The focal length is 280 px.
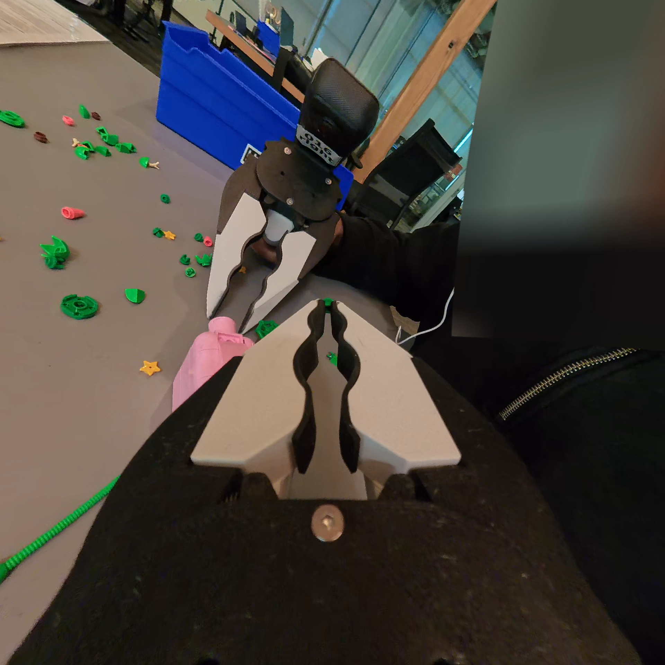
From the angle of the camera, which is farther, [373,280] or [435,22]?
[435,22]

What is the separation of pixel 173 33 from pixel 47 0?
0.269 m

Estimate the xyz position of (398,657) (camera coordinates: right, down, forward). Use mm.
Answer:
(9, 43, 37)

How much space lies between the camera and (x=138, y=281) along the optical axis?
20.2 cm

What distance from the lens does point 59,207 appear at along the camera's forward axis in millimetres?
201

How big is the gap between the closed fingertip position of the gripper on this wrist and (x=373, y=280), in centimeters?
27.0

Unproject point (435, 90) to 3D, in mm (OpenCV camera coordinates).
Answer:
(1793, -4229, 4870)

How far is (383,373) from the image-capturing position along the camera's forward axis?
0.090 m

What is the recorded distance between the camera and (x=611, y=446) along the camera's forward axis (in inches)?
6.74

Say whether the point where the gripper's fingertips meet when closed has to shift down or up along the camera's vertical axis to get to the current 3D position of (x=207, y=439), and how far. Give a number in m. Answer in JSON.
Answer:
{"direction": "down", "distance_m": 0.041}

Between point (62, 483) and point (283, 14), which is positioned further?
point (283, 14)

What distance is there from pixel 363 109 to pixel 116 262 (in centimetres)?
19.6

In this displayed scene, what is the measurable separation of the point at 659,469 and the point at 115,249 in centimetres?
37.4

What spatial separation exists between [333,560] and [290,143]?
27.2 centimetres

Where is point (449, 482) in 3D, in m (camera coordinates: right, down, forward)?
(0.025, 0.033, 0.060)

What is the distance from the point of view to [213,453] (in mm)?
66

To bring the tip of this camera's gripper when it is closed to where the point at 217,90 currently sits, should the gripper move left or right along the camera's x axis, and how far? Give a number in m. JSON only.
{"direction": "left", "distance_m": 0.148}

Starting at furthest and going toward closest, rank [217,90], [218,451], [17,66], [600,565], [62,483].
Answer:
[217,90]
[17,66]
[600,565]
[62,483]
[218,451]

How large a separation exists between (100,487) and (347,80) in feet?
0.797

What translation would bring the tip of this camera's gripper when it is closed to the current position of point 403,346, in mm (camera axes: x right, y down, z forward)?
(103, 34, 251)

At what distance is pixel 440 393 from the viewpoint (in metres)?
0.082

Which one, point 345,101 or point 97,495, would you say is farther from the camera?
point 345,101

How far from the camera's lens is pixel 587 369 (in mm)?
193

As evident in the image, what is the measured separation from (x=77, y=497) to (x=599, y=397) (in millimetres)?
292

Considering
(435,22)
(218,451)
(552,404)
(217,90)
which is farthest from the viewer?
(435,22)

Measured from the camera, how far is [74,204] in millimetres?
211

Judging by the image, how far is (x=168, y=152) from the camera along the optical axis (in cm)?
34.5
